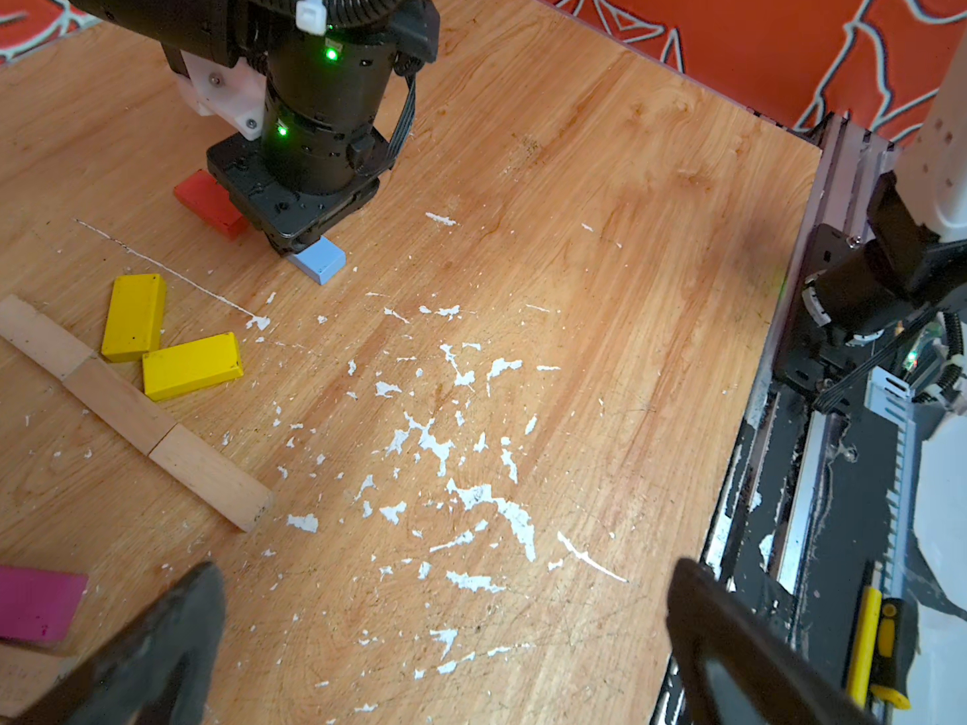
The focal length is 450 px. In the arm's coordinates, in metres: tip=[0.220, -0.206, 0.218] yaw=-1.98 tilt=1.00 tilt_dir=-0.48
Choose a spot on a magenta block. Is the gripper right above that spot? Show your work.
Magenta block: pixel (6, 604)
Where the gripper would land: (407, 597)
Offset right in the image ≈ -0.208 m
Offset up in the image ≈ -0.004 m
Image right, in the arm's axes = (cos(yaw), sin(yaw)) = (cos(-1.98), sin(-1.98)) = (-0.398, -0.917)
Image up, in the arm's axes = (-sin(yaw), cos(yaw)) = (0.917, -0.398)
Move = offset right * image right + offset up * image up = -0.208 * (-0.398, -0.917) + (-0.004) * (0.917, -0.398) = (0.079, 0.192) m
Goal = tip + move = (0.220, -0.206) + (0.079, 0.192) = (0.299, -0.014) m
Length of the move = sqrt(0.079^2 + 0.192^2) = 0.208 m
Lined up (within 0.02 m)? 0.208 >= 0.02, so no
